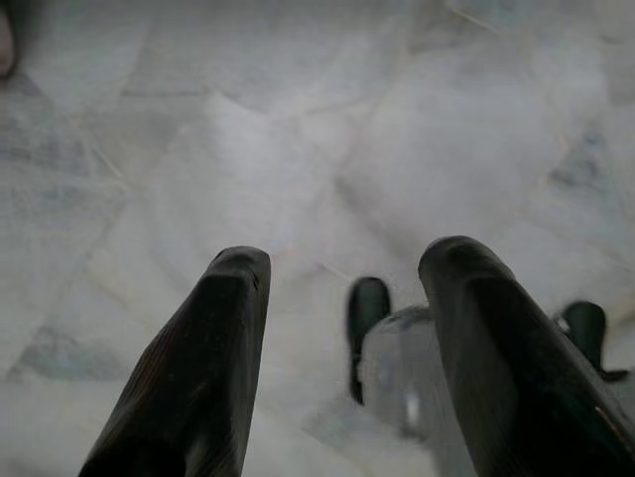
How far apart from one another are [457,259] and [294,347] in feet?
1.90

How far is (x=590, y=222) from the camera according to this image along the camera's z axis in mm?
610

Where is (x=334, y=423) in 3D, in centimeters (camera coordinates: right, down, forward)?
(2.4, 29.4, 63.6)

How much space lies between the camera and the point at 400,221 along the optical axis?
0.63 m

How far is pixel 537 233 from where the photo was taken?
24.21 inches

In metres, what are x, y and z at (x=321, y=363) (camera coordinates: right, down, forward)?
(0.003, 0.197, 0.635)

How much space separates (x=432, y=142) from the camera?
624 mm

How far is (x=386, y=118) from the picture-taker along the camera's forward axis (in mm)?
629

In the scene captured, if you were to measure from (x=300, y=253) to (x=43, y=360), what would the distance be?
0.46m

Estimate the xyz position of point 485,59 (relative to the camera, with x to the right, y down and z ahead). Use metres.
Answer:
(0.258, -0.280, 0.619)

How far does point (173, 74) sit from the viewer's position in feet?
2.15

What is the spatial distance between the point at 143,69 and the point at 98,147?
150 millimetres

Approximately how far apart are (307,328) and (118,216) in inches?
14.21

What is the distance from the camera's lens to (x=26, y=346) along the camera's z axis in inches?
26.14

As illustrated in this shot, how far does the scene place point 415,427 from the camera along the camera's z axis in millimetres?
232

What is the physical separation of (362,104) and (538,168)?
289mm

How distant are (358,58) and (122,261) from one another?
50.5 cm

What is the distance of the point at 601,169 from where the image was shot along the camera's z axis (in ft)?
2.00
